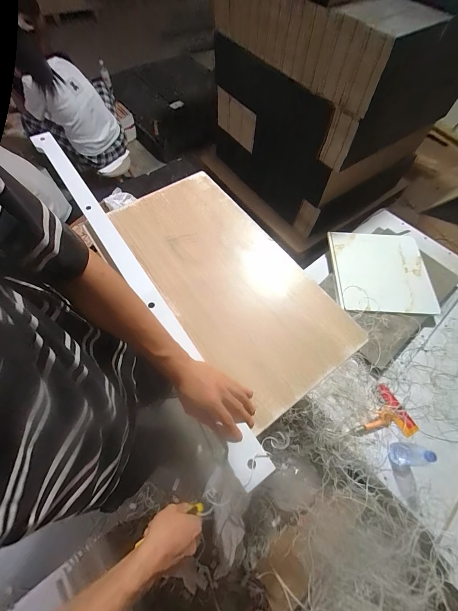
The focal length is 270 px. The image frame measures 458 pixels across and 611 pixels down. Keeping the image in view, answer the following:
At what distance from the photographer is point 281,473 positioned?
45.72 inches

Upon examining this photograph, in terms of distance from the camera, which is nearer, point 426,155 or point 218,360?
point 218,360

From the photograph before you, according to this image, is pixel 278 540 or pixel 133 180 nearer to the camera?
pixel 278 540

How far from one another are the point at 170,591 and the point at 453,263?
6.416 feet

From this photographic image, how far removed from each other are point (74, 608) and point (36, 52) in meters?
2.002

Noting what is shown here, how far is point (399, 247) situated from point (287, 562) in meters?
1.472

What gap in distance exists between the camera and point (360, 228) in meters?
1.544

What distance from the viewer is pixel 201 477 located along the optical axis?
3.925 feet

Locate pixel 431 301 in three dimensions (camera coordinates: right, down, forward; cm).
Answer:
(94.0, -1.8, 123.4)

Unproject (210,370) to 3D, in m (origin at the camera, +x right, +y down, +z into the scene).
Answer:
(-0.035, 0.124, 0.506)

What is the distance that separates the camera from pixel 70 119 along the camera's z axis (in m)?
1.464

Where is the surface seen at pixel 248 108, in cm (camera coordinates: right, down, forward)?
(10.7, -109.1, 147.8)

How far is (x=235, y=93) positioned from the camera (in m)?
1.453

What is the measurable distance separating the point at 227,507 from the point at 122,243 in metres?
1.158

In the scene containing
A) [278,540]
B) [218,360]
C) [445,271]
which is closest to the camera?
[218,360]

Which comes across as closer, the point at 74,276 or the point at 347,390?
the point at 74,276

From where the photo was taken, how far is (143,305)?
0.442 m

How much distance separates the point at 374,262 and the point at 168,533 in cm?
131.7

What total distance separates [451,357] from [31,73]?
2.380 m

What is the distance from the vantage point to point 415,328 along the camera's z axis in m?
1.187

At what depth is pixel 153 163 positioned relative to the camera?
200.5 centimetres

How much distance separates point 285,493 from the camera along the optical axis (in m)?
1.122

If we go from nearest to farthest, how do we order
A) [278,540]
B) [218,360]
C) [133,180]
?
[218,360] < [278,540] < [133,180]
